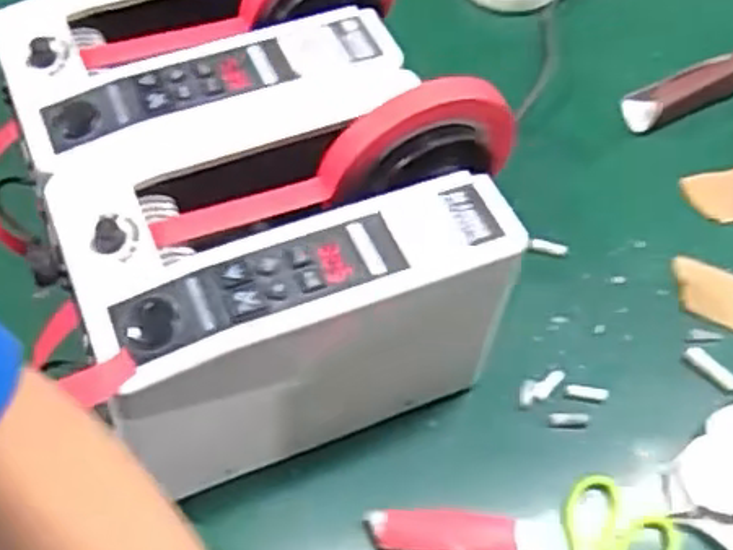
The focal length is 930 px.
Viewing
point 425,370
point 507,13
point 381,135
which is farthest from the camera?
point 507,13

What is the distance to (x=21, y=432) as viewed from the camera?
11.91 inches

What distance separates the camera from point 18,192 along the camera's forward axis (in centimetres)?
56.4

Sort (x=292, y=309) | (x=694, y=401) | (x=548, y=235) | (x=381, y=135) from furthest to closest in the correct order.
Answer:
(x=548, y=235), (x=694, y=401), (x=381, y=135), (x=292, y=309)

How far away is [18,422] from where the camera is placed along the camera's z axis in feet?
1.00

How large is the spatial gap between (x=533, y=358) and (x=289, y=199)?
0.20 meters

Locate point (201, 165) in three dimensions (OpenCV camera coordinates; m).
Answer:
(-0.085, -0.057, 0.473)

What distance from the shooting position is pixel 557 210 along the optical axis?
64.5 centimetres

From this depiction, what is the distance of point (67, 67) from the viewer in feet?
1.66

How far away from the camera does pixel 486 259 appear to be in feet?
1.48

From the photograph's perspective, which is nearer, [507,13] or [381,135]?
[381,135]

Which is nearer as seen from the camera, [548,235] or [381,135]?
[381,135]

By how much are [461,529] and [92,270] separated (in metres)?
0.24

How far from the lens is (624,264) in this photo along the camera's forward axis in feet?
2.05

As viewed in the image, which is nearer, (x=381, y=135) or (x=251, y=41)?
(x=381, y=135)

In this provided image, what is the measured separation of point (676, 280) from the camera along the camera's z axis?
0.62 meters

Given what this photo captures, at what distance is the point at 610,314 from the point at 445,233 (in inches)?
7.79

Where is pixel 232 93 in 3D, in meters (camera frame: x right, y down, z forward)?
(-0.072, -0.098, 0.491)

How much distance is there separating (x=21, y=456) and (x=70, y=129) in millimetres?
233

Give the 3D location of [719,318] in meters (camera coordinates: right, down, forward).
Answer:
(0.221, 0.026, 0.609)

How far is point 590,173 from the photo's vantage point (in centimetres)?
66.7

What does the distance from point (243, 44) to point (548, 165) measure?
253mm
